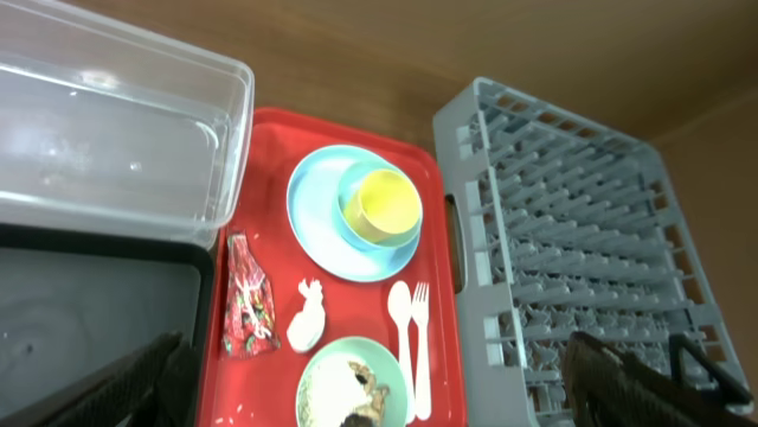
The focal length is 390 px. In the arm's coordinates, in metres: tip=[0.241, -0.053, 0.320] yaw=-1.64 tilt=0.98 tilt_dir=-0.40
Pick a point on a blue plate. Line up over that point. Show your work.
Blue plate: pixel (353, 265)
Where the gripper would land: (223, 384)
Offset right in the picture ≈ 0.127 m
Offset up in the picture ≈ 0.138 m
Picture right, in the arm's axes = (cos(yaw), sin(yaw)) = (cos(-1.64), sin(-1.64)) = (-0.069, -0.998)
Picture up, in the arm's axes = (-sin(yaw), cos(yaw)) = (0.998, -0.069)
Move = offset right × picture right + offset up × picture up = 0.127 × (-0.069, -0.998) + 0.138 × (0.998, -0.069) = (0.129, -0.136) m
Goal = tip + move = (0.241, -0.053) + (0.129, -0.136) = (0.370, -0.189) m
Length of the move = √(0.129² + (-0.136)²) = 0.187 m
Already lined up (within 0.02 m)? 0.187 ≥ 0.02, so no
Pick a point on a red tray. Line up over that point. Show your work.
Red tray: pixel (254, 383)
Where the gripper would land: (223, 384)
Offset right in the picture ≈ 0.028 m
Offset up in the picture ≈ 0.002 m
Picture right, in the arm's axes = (cos(yaw), sin(yaw)) = (cos(-1.64), sin(-1.64)) = (-0.069, -0.998)
Picture up, in the arm's axes = (-sin(yaw), cos(yaw)) = (0.998, -0.069)
Move = offset right × picture right + offset up × picture up = 0.028 × (-0.069, -0.998) + 0.002 × (0.998, -0.069) = (0.000, -0.028) m
Goal = tip + move = (0.241, -0.053) + (0.000, -0.028) = (0.241, -0.081) m
Length of the move = √(0.000² + (-0.028)²) = 0.028 m
Already lined up (within 0.02 m)? 0.028 ≥ 0.02, so no
